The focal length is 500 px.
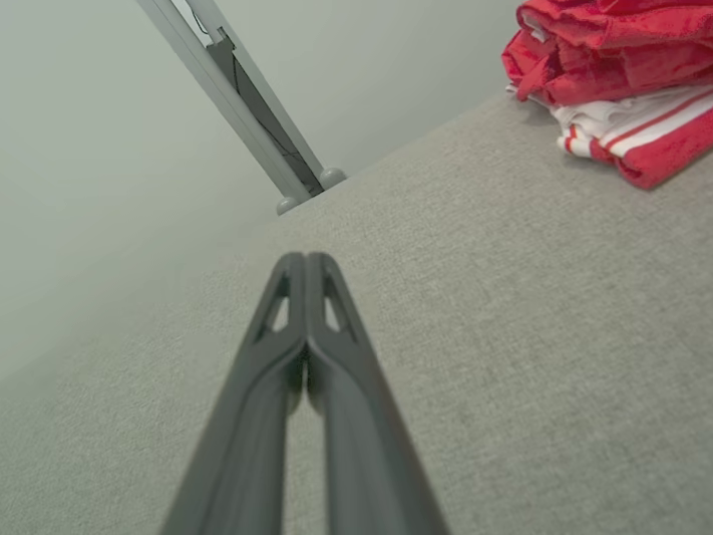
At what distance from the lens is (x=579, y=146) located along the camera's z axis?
0.879 feet

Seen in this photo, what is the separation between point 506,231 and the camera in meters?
0.27

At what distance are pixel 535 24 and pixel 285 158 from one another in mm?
531

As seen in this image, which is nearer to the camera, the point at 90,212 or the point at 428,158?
the point at 428,158

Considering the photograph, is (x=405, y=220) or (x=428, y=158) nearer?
(x=405, y=220)

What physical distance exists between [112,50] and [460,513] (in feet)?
2.38

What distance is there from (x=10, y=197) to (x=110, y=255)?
179 millimetres

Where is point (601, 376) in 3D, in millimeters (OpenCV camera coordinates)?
(89, 40, 184)

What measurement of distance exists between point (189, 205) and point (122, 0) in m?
0.30

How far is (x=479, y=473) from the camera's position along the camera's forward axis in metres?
0.18

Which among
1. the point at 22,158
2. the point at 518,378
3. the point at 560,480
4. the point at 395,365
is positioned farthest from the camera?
the point at 22,158

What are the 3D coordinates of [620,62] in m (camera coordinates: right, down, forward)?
(0.139, -0.109, 0.272)

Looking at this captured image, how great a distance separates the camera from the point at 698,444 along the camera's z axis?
155mm

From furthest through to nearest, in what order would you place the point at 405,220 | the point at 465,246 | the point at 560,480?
the point at 405,220, the point at 465,246, the point at 560,480

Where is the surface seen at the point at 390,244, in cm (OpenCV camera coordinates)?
(2.1, -1.5, 30.9)

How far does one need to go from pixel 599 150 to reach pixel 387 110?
1.775 ft

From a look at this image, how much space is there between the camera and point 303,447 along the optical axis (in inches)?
8.74

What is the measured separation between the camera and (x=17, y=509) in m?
0.29

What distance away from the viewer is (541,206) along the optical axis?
10.48 inches

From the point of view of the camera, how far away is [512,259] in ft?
0.81

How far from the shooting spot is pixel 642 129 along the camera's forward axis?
0.808 feet

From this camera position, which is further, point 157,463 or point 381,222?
point 381,222
